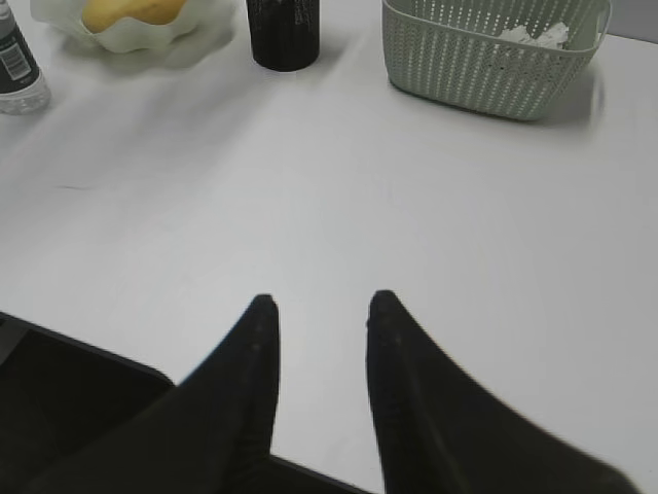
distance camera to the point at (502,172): 0.466 metres
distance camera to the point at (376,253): 0.408 metres
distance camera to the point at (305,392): 0.339 metres
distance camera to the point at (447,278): 0.395 metres
